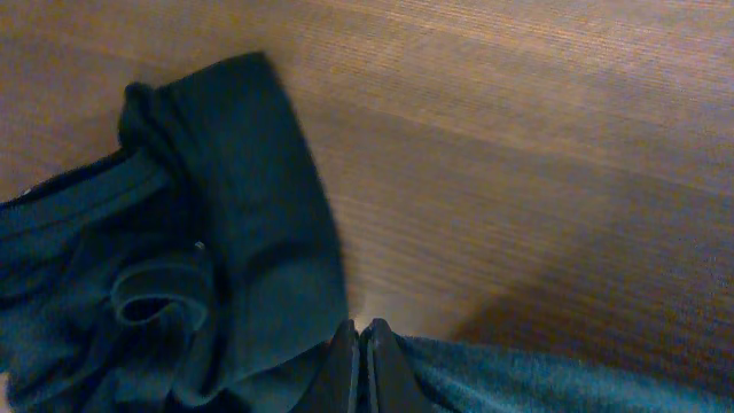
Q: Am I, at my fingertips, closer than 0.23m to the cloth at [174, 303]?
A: Yes.
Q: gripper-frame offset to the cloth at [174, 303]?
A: Left 0.097m, down 0.053m, forward 0.075m.
